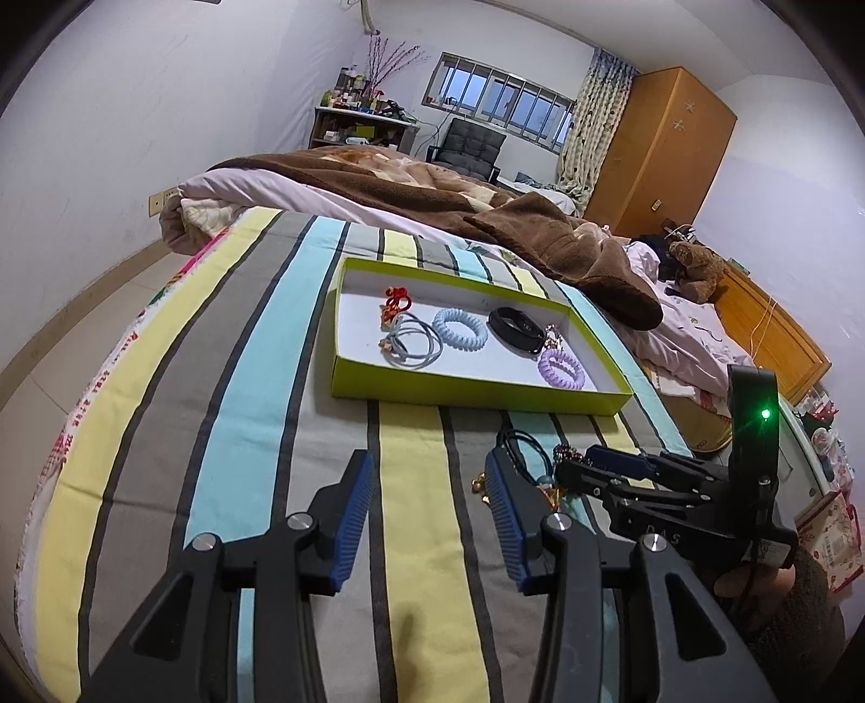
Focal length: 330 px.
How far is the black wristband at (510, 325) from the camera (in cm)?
33.5
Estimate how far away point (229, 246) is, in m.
0.310
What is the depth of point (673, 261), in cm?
128.7
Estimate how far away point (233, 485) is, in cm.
14.7
